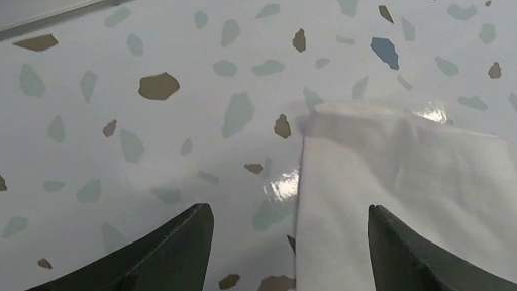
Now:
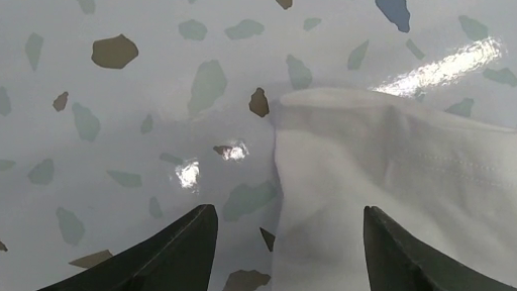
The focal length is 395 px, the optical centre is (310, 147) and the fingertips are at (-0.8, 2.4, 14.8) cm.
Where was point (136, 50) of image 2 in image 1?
[177, 84]
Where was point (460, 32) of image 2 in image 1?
[437, 69]
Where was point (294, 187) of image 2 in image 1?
[317, 194]
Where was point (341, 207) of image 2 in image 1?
[357, 211]
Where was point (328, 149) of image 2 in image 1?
[348, 156]
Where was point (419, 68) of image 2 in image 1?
[408, 97]
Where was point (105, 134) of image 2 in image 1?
[149, 156]
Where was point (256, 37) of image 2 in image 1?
[278, 74]
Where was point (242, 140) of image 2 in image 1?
[269, 159]
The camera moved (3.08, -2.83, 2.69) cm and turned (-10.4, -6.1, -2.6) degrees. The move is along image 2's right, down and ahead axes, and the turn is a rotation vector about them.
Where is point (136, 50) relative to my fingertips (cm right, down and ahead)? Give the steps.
Same point in image 1: (177, 84)
Lens distortion: small
Corrected for the turn = (177, 84) rotated by (10.4, 6.1, 2.6) degrees = (222, 5)
Parallax in x = 222 - 136 = 86 px
Pixels from centre = 222 - 310 = -88 px
Depth = (focal length * move right - pixels from centre * move ahead) / parallax = (395 * 3.08 - (-88) * 2.69) / 86 = (1216.6 - (-236.72)) / 86 = 1453.32 / 86 = 16.9 cm
Right of the camera = (x - centre x) * depth / focal length = (136 - 310) * 16.9 / 395 = -7.4 cm
Down from the camera = (y - centre y) * depth / focal length = (50 - 147) * 16.9 / 395 = -4.2 cm
From the fingertips = (right, down, depth) - fingertips = (-7.4, -4.2, 16.9) - (-0.8, 2.4, 14.8) = (-6.6, -6.6, 2.1) cm
Between the fingers? no
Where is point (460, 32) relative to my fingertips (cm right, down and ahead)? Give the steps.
Same point in image 1: (437, 69)
Lens distortion: small
Corrected for the turn = (437, 69) rotated by (10.4, 6.1, 2.6) degrees = (499, -7)
Parallax in x = 499 - 460 = 39 px
Pixels from centre = 499 - 310 = 189 px
Depth = (focal length * move right - pixels from centre * move ahead) / parallax = (395 * 3.08 - 189 * 2.69) / 39 = (1216.6 - 508.41) / 39 = 708.19 / 39 = 18.2 cm
Right of the camera = (x - centre x) * depth / focal length = (460 - 310) * 18.2 / 395 = 6.9 cm
Down from the camera = (y - centre y) * depth / focal length = (32 - 147) * 18.2 / 395 = -5.3 cm
From the fingertips = (right, down, depth) - fingertips = (6.9, -5.3, 18.2) - (-0.8, 2.4, 14.8) = (7.7, -7.7, 3.4) cm
Between the fingers? no
